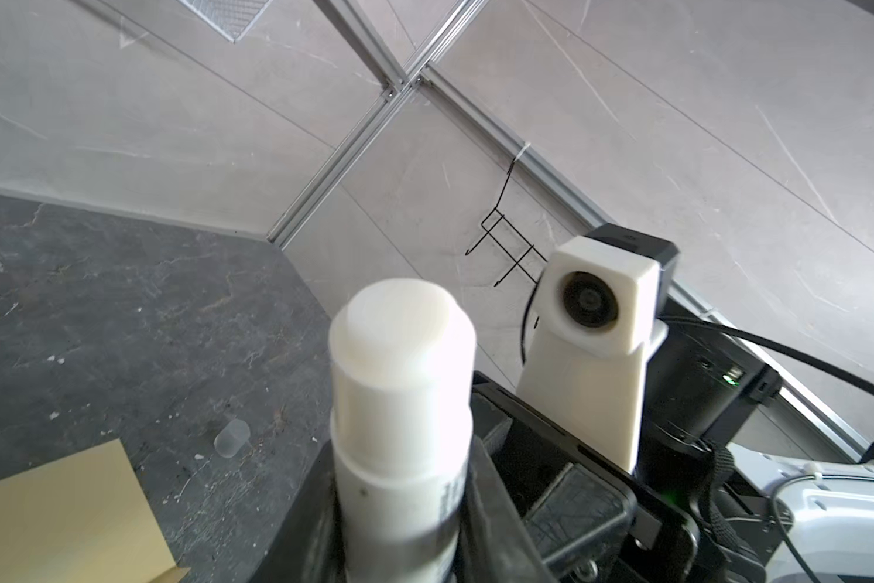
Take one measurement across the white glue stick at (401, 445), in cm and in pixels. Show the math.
True size ≈ 2.2 cm
Edge pixels: (332, 445), (468, 445)
Apparent size = 468 - 332 = 136 px
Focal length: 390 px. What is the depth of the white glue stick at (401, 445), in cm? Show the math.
Distance = focal length · true size / apparent size = 390 · 2.2 / 136 = 6.3 cm
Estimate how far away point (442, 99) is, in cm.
80.3
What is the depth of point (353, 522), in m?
0.067
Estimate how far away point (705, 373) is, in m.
0.189
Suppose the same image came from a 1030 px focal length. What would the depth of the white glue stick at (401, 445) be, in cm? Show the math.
Distance = focal length · true size / apparent size = 1030 · 2.2 / 136 = 16.7 cm
